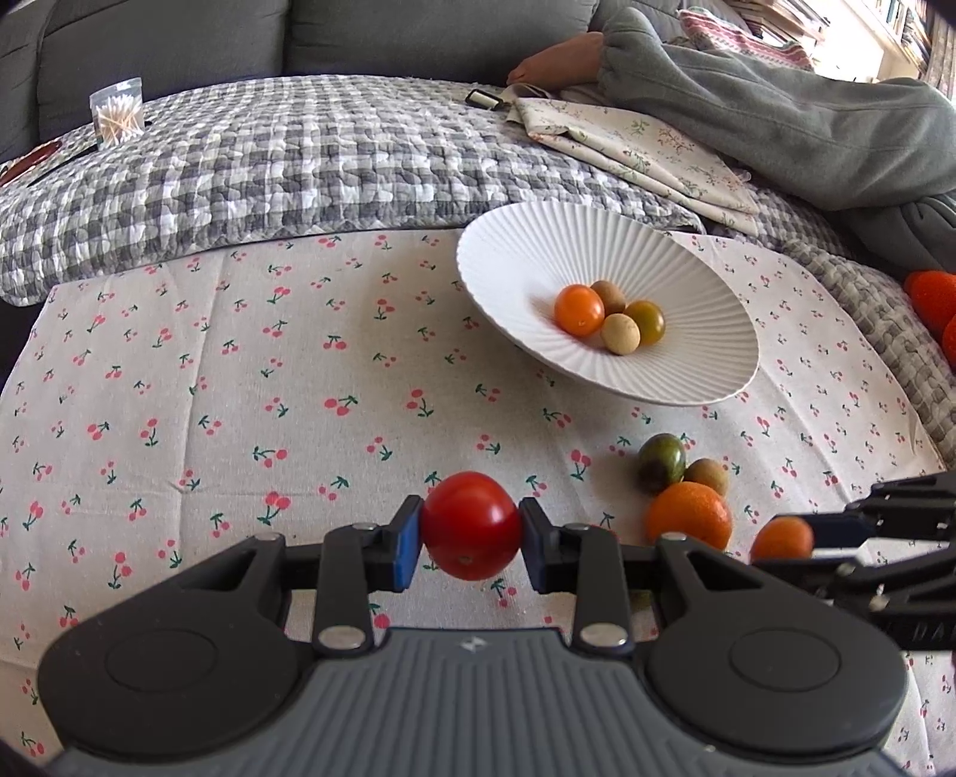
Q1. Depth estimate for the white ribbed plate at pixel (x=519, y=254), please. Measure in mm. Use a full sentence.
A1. From where the picture was taken, the white ribbed plate at pixel (x=519, y=254) is about 305 mm away.

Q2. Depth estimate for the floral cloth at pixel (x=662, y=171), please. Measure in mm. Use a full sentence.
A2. From where the picture was taken, the floral cloth at pixel (x=662, y=171) is about 415 mm away.

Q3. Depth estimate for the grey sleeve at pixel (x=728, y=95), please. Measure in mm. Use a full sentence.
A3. From where the picture was taken, the grey sleeve at pixel (x=728, y=95) is about 434 mm away.

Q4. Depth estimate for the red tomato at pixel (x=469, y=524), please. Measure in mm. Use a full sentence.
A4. From where the picture was taken, the red tomato at pixel (x=469, y=524) is about 129 mm away.

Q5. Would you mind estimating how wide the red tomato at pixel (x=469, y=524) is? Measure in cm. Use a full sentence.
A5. The red tomato at pixel (x=469, y=524) is approximately 3.3 cm in width.

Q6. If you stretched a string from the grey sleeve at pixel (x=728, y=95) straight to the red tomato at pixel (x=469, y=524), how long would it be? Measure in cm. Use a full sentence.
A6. The distance from the grey sleeve at pixel (x=728, y=95) to the red tomato at pixel (x=469, y=524) is 66.2 cm.

